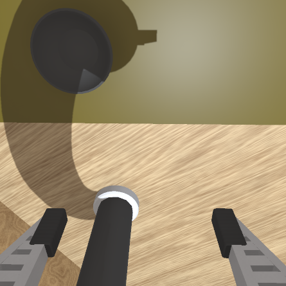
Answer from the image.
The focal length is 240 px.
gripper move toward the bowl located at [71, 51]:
left by 107 mm, up by 20 mm, forward by 289 mm
